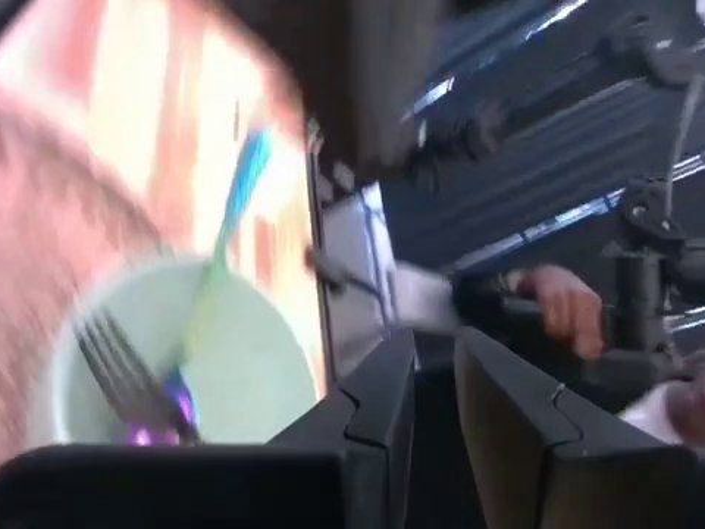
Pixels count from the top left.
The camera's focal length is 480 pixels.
**Question:** After a 9.7in push forward along its pointing axis, is the end effector still shy of the dark fork? Reply YES or NO.
**Answer:** NO

**Question:** From the end effector's own viewpoint, up or down to point at the dark fork?
**Answer:** I'd say down.

